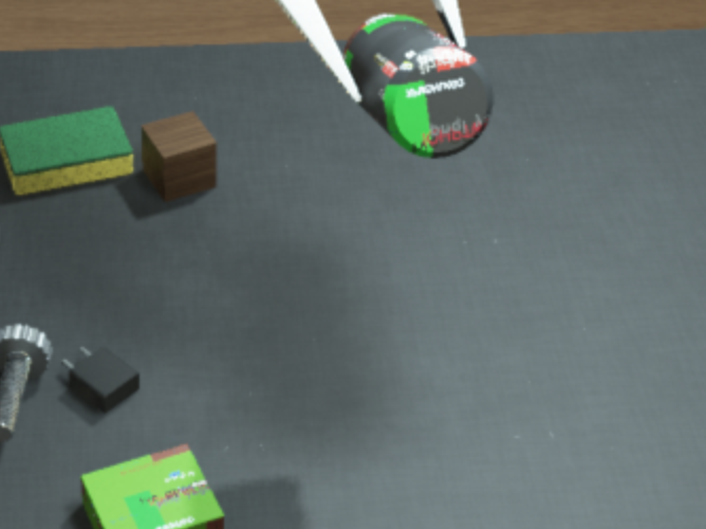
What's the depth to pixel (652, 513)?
1.26 m

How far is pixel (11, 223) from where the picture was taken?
1.45 m

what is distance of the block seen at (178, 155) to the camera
1.45 m

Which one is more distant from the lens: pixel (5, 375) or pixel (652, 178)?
Pixel (652, 178)

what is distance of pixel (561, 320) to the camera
1.40 m

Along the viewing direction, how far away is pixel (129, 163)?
1.50 m

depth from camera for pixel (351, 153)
1.55 m

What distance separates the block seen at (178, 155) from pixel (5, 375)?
0.28 m

